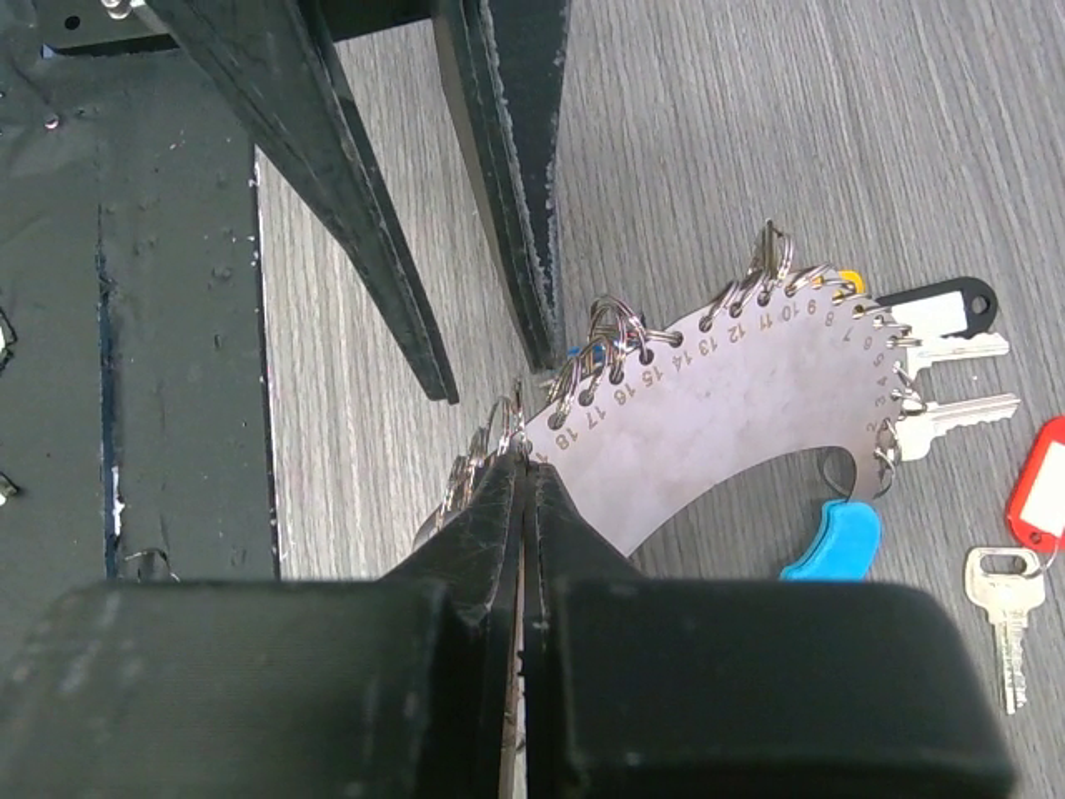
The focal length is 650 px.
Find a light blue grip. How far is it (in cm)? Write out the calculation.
Pixel: (841, 553)
Edges: (816, 536), (868, 569)
Size in the image = √((868 - 816)² + (569 - 536)²) = 62 px
Physical size ≈ 1.9 cm
Depth = focal length · physical size / size in the image = 650 · 1.9 / 62 = 19.9 cm
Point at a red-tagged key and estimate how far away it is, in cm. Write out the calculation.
Pixel: (1037, 503)
Edges: (1035, 441), (1035, 550)
Size in the image = 550 - 441 = 109 px
Physical size ≈ 3.6 cm
Depth = focal length · physical size / size in the image = 650 · 3.6 / 109 = 21.5 cm
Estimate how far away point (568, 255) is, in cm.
23.9
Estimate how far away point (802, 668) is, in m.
0.031
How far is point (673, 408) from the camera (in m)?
0.171
